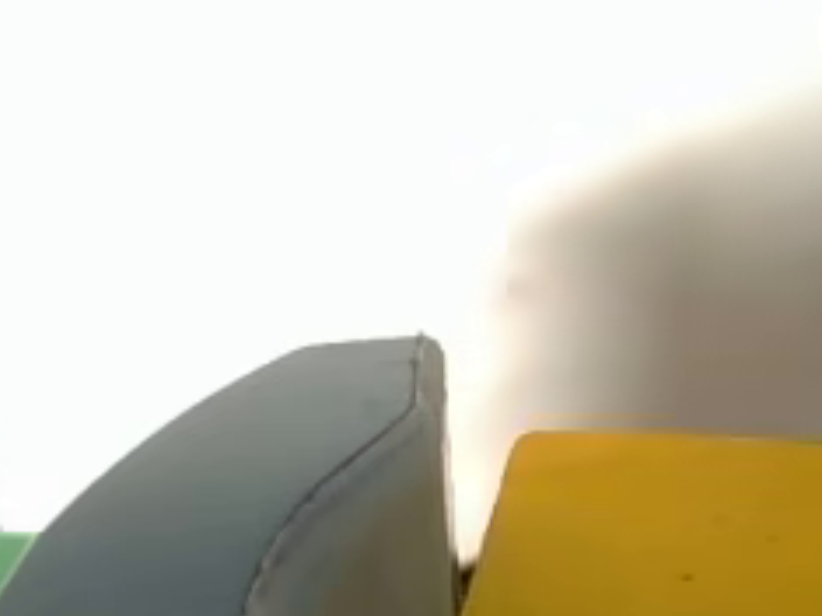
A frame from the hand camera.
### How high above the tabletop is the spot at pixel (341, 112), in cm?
0.0 cm.

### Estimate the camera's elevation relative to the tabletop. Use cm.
17.9 cm.

